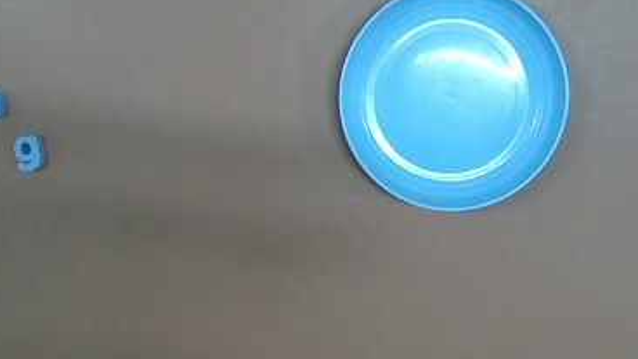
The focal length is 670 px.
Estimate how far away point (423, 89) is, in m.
0.596
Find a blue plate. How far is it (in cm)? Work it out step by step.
Position in the image: (455, 77)
Opposite edges: (340, 97), (567, 97)
Size in pixels = 567 - 340 = 227 px
True size: about 19.6 cm
Depth = focal length * true size / size in pixels = 670 * 19.6 / 227 = 57.9 cm
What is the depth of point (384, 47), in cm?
58.9
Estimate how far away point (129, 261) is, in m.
0.634
